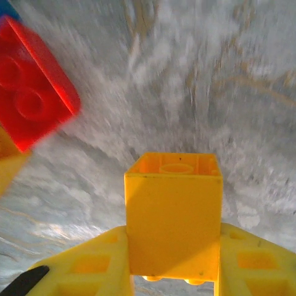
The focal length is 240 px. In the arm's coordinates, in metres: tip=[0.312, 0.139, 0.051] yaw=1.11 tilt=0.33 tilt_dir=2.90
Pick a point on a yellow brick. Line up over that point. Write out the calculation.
Yellow brick: pixel (174, 212)
Going straight down, the gripper lands at: (172, 239)
Offset right in the image ≈ 0.002 m
Offset up in the image ≈ 0.017 m
Image right, in the arm's axes = (cos(yaw), sin(yaw)) = (cos(1.11), sin(1.11)) = (0.445, 0.896)
Image up, in the arm's axes = (-sin(yaw), cos(yaw)) = (-0.896, 0.445)
Move = offset right · image right + offset up · image up = 0.002 · (0.445, 0.896) + 0.017 · (-0.896, 0.445) = (-0.014, 0.009) m
Goal = tip + move = (0.312, 0.139) + (-0.014, 0.009) = (0.298, 0.148) m
Distance to move = √((-0.014)² + 0.009²) = 0.017 m
Already lined up (within 0.02 m)? 0.017 < 0.02, so yes
